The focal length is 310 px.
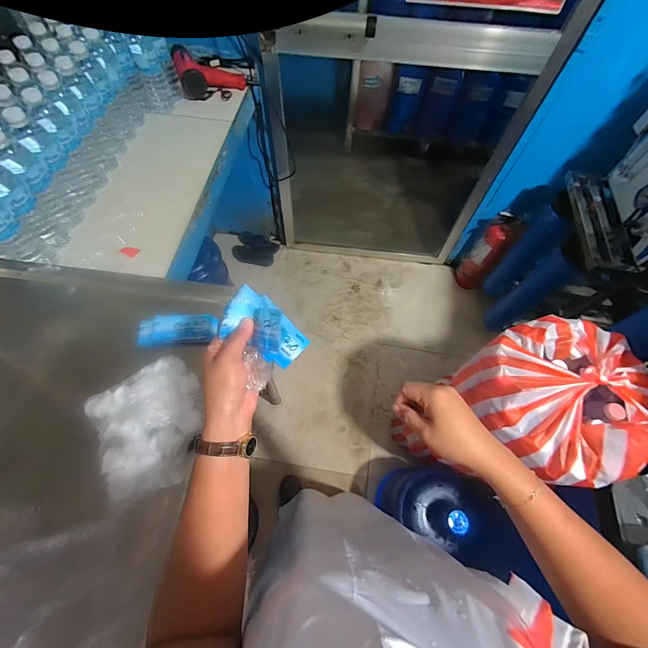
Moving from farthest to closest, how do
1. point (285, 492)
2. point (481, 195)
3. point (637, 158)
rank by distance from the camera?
point (481, 195), point (285, 492), point (637, 158)

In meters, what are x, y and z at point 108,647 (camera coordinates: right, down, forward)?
(-0.273, 0.411, 0.389)

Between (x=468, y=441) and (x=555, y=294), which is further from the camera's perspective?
(x=555, y=294)

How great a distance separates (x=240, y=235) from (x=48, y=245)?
118.7 cm

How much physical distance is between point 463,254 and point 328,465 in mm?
1241

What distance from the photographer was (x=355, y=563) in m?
0.288

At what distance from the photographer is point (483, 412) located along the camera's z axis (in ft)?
2.049

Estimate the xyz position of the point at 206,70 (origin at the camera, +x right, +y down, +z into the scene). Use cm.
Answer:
(-35.0, -75.4, 91.4)

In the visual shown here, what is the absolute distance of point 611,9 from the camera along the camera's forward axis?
0.794m

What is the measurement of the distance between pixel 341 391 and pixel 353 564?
1.163 metres

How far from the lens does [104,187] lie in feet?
2.615

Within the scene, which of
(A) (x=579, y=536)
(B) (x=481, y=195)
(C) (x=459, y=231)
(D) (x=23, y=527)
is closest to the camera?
(A) (x=579, y=536)

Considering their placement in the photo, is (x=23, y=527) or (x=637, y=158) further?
(x=637, y=158)

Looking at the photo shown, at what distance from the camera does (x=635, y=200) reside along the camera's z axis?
2.915 ft

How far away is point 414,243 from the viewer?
72.91 inches

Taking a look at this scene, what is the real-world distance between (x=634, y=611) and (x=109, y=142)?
1.218 m

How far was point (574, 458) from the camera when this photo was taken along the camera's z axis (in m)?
0.546

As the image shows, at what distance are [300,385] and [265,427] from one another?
239 millimetres

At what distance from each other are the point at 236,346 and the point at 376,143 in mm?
2258

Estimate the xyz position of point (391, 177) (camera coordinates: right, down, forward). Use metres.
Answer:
(0.512, -1.111, 2.322)

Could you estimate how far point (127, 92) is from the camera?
82.4 cm

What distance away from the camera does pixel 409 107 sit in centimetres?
189.6

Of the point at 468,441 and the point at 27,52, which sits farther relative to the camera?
the point at 27,52
